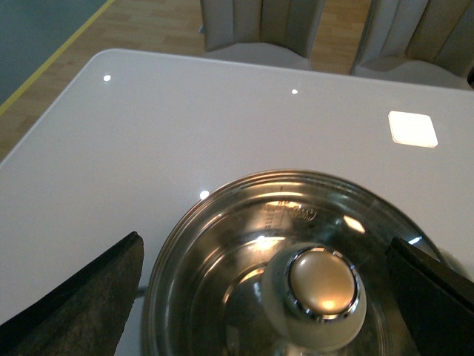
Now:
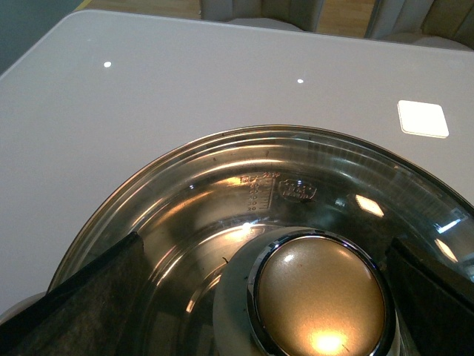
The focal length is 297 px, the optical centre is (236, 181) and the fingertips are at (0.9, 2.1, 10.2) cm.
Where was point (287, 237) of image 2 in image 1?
[302, 250]
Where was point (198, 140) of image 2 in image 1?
[235, 181]
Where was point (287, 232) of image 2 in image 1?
[302, 247]
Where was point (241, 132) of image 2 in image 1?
[263, 174]
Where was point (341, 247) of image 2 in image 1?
[332, 255]
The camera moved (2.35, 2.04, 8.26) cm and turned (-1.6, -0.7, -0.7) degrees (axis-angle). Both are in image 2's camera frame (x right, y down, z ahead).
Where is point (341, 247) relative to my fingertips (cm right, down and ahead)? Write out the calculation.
In image 1: (332, 255)
Lens distortion: small, but the shift is too small to rely on once the turn is undone
Estimated depth ≈ 9.5 cm
Right of the camera = (x - centre x) × depth / focal length = (341 - 236) × 9.5 / 297 = 3.4 cm
Down from the camera = (y - centre y) × depth / focal length = (247 - 181) × 9.5 / 297 = 2.1 cm
From the fingertips = (right, down, depth) - fingertips = (3.4, 2.1, 9.5) - (0.9, 2.1, 10.2) = (2.5, 0.0, -0.7) cm
If I closed now, would that point be between the fingertips? maybe
